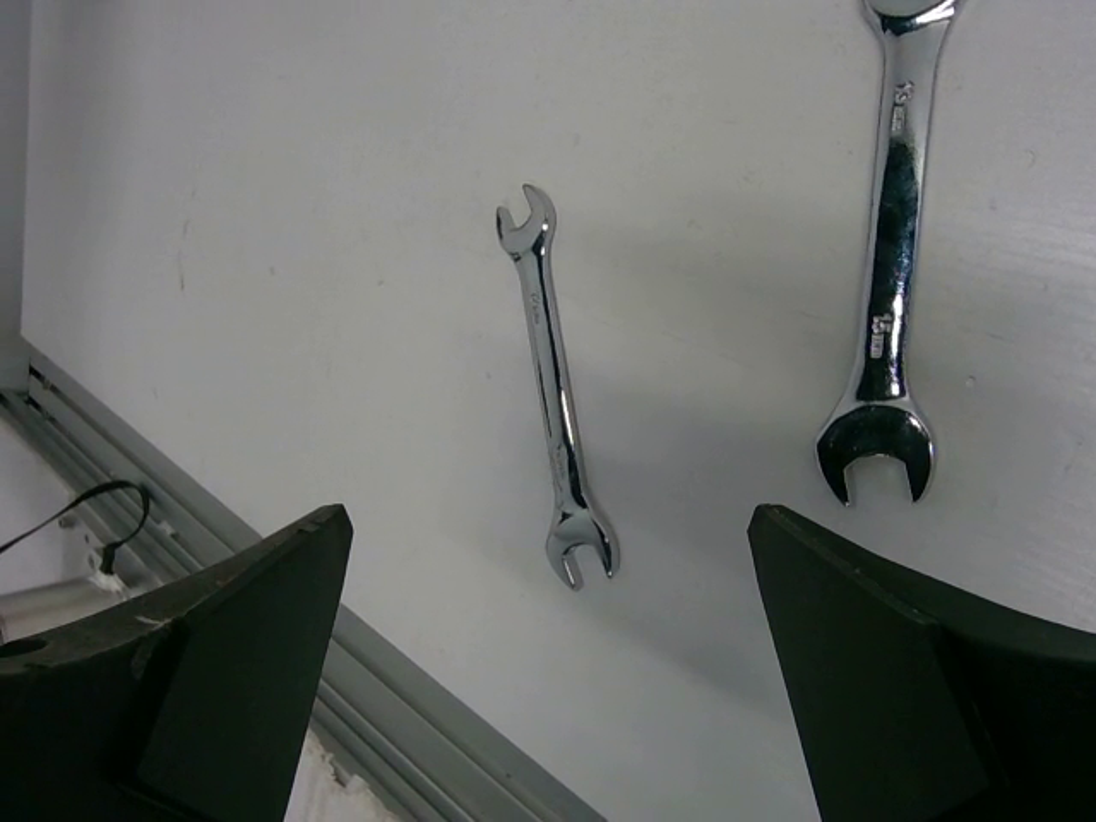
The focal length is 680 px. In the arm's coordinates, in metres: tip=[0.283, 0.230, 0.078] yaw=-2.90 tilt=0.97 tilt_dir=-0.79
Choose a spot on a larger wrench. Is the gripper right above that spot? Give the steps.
Larger wrench: at (889, 257)
Where the gripper would land: (713, 472)
Gap right in the picture: about 0.053 m
Gap up in the picture: about 0.064 m
Picture right, in the arm's axes = (cos(yaw), sin(yaw)) = (cos(-2.90), sin(-2.90)) = (-0.971, -0.239)
Picture up, in the arm's axes = (-sin(yaw), cos(yaw)) = (0.239, -0.971)
Move = gap right * picture right + gap up * picture up = 0.053 * (-0.971, -0.239) + 0.064 * (0.239, -0.971) = (-0.036, -0.075) m
Target = tip + move = (0.283, 0.230) + (-0.036, -0.075) = (0.247, 0.155) m
Distance to move = sqrt((-0.036)^2 + (-0.075)^2) = 0.083 m
Lined up (within 0.02 m)? 0.083 >= 0.02, so no
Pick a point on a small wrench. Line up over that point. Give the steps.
Small wrench: at (552, 386)
Where the gripper would land: (713, 472)
Gap right in the picture: about -0.063 m
Gap up in the picture: about 0.028 m
Picture right, in the arm's axes = (cos(yaw), sin(yaw)) = (cos(-2.90), sin(-2.90)) = (-0.971, -0.239)
Picture up, in the arm's axes = (-sin(yaw), cos(yaw)) = (0.239, -0.971)
Move = gap right * picture right + gap up * picture up = -0.063 * (-0.971, -0.239) + 0.028 * (0.239, -0.971) = (0.068, -0.012) m
Target = tip + move = (0.283, 0.230) + (0.068, -0.012) = (0.351, 0.218) m
Distance to move = sqrt(0.068^2 + (-0.012)^2) = 0.069 m
Already lined up (within 0.02 m)? 0.069 >= 0.02, so no
